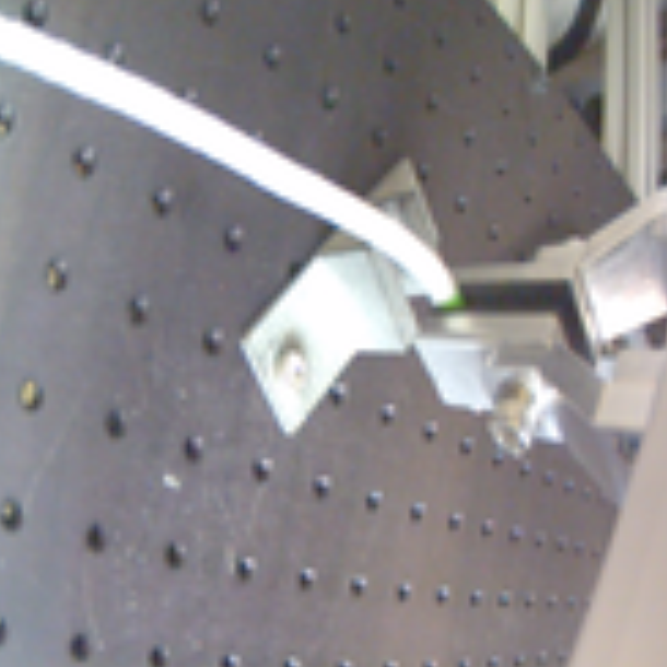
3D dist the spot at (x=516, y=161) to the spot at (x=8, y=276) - 0.228 m
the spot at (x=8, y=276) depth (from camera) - 0.131 m
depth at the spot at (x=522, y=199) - 0.271 m
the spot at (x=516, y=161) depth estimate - 0.269 m
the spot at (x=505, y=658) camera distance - 0.265 m
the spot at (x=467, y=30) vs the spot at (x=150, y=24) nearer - the spot at (x=150, y=24)
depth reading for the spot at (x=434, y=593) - 0.230 m
